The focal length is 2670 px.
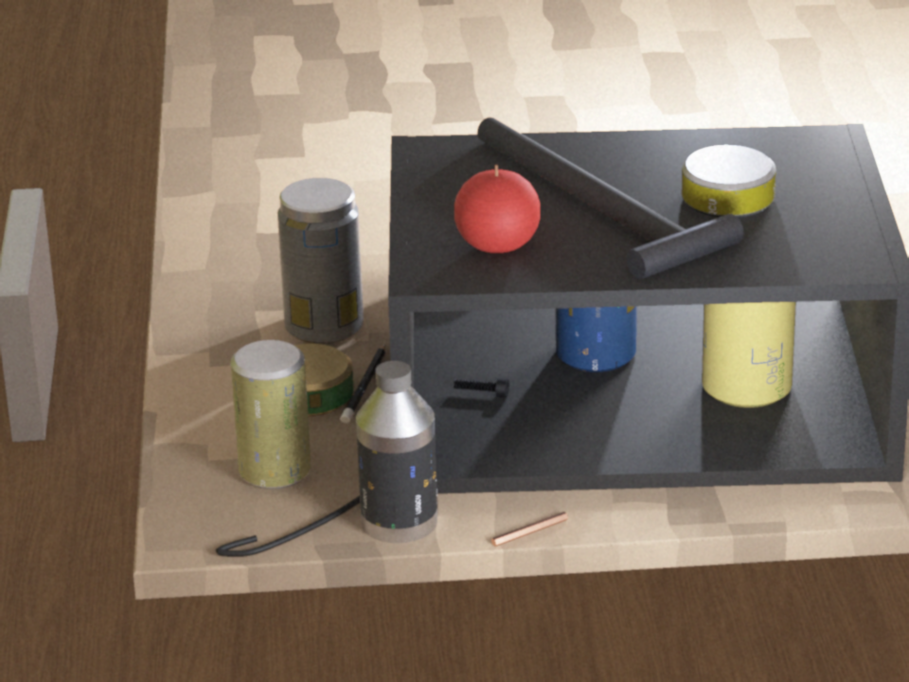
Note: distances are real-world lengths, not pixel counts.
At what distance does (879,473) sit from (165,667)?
5.099 feet

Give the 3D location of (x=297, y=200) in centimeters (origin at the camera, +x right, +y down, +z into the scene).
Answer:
(-15.1, -13.6, 257.6)

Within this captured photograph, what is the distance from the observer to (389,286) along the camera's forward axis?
230.9cm

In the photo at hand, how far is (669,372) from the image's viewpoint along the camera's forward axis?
8.331 feet

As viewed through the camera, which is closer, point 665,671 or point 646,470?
point 646,470

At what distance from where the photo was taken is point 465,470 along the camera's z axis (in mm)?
2400

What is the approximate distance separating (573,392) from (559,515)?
195mm

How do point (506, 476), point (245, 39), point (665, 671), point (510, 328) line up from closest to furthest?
point (506, 476) < point (510, 328) < point (245, 39) < point (665, 671)

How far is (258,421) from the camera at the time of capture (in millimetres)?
2370

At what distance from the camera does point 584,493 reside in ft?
7.845

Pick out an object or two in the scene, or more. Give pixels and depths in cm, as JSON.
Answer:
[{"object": "jar", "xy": [320, 260], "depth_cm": 258.0}, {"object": "pencil", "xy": [363, 385], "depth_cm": 254.6}]

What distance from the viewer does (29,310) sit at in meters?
4.094

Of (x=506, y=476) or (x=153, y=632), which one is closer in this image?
(x=506, y=476)

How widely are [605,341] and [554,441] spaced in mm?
134

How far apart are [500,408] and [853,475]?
335 millimetres

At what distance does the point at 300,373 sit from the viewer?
7.763 feet

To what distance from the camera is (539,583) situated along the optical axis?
12.617 ft

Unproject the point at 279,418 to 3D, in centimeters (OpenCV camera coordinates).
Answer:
(-15.5, 6.9, 236.9)
